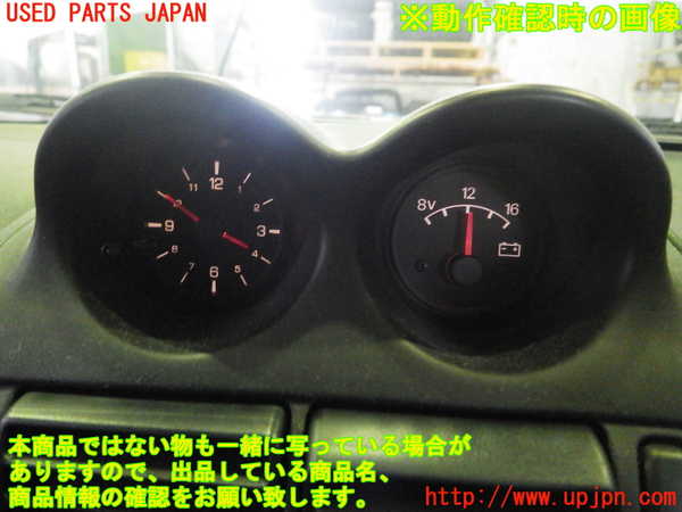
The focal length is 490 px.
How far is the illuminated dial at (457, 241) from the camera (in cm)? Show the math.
Edge pixels: (390, 241), (540, 241)
True size ≈ 6.2 cm
Size in pixels = 540 − 390 = 150 px
Distance = focal length × true size / size in pixels = 490 × 6.2 / 150 = 20.3 cm
